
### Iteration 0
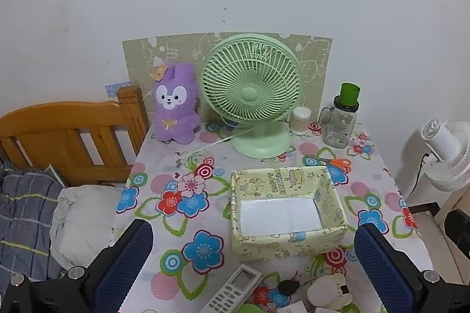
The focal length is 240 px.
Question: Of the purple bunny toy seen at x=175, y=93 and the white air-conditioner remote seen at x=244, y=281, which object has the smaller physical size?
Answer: the white air-conditioner remote

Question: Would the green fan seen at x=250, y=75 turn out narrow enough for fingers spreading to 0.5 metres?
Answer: yes


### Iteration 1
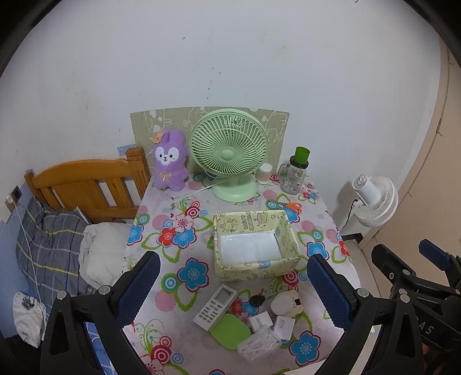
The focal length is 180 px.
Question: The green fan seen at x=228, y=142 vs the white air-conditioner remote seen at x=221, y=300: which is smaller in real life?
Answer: the white air-conditioner remote

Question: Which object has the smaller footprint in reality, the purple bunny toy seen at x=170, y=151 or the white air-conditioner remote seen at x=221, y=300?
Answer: the white air-conditioner remote

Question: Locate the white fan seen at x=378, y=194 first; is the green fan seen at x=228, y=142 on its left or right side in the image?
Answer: left


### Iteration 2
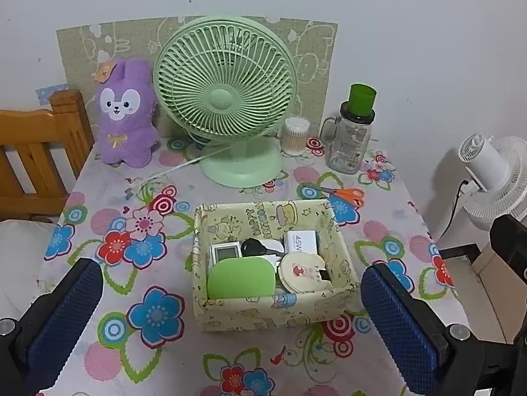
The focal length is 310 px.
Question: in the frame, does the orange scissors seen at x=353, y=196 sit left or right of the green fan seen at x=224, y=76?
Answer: right

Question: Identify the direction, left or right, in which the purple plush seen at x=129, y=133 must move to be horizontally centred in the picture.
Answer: right

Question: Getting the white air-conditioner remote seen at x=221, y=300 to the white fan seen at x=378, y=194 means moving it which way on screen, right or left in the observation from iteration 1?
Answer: right

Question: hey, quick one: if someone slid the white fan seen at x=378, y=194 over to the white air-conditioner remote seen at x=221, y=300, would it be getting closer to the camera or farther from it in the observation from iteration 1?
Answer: closer

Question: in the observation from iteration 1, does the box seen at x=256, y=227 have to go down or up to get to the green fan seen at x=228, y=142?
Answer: up

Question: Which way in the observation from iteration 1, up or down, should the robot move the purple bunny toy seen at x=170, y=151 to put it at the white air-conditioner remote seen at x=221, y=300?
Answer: down

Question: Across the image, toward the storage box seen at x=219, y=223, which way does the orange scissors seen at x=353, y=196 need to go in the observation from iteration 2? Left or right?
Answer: left

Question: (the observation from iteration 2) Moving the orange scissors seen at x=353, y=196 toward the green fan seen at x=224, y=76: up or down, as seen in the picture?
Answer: up

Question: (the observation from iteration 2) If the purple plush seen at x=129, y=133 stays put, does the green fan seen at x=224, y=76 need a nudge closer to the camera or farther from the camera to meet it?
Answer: farther

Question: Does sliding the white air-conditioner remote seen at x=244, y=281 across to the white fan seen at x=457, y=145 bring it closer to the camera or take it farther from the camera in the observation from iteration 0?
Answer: farther

